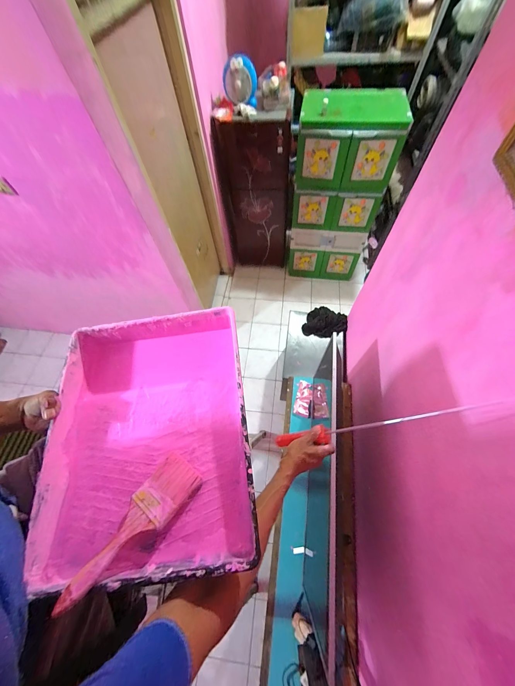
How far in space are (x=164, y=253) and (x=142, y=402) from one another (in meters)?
1.18

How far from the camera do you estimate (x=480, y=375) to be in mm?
577

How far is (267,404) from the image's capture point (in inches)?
92.87

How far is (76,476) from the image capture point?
357mm

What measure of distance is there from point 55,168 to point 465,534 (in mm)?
1766

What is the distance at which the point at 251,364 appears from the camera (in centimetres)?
260.4

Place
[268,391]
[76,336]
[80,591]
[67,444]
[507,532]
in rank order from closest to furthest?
1. [80,591]
2. [67,444]
3. [76,336]
4. [507,532]
5. [268,391]

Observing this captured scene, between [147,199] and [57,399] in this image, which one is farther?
[147,199]

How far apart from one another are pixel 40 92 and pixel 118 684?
1328mm

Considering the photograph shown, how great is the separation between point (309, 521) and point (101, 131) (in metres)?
1.89

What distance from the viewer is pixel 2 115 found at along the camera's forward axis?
84.4cm

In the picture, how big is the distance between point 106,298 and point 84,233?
2.125 ft

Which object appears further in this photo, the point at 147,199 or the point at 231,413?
the point at 147,199

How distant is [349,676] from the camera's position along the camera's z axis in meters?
1.01

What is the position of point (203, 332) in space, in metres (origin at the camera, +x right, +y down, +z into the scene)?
(-0.104, -0.020, 0.474)

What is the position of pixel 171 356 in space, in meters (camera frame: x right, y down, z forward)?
(-0.161, 0.025, 0.459)

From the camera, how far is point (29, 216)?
1256mm

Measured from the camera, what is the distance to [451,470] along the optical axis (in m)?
0.68

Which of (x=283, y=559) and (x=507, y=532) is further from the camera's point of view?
(x=283, y=559)

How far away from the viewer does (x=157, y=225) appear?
1240 millimetres

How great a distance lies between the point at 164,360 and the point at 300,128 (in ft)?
7.09

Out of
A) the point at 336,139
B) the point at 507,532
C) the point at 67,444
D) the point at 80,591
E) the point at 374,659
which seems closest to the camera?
the point at 80,591

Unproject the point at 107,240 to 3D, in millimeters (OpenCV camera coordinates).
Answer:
(-794, -545, 1306)
